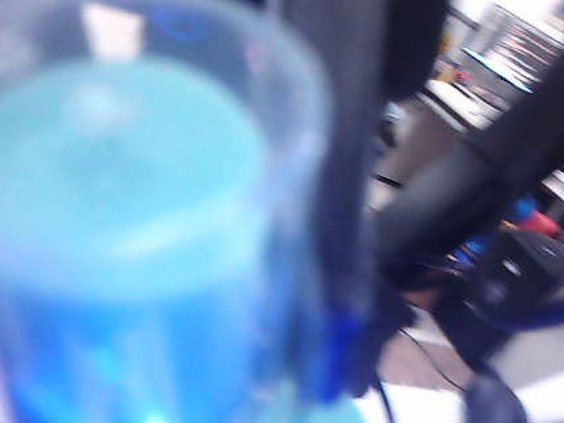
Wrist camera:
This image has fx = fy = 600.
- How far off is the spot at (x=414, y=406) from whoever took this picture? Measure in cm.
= 51.2
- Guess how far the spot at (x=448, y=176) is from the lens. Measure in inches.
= 14.7
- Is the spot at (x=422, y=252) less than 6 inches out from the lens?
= no
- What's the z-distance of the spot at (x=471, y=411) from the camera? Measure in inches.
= 20.3
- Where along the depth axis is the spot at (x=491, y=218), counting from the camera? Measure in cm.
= 36.0
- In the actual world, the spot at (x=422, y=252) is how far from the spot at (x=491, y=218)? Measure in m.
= 0.044
